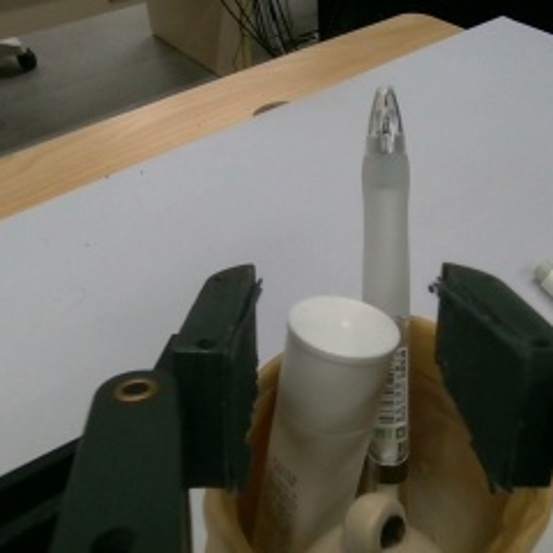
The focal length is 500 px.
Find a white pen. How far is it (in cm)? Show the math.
Pixel: (385, 162)
Edges: (365, 289), (408, 289)
Span in the image = 408 - 365 = 43 px
True span ≈ 1.1 cm
Depth = focal length * true span / span in the image = 500 * 1.1 / 43 = 12.8 cm
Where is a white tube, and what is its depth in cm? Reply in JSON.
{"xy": [344, 337], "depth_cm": 10.9}
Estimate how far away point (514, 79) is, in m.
0.387
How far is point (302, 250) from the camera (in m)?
0.259
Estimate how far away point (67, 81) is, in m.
1.667
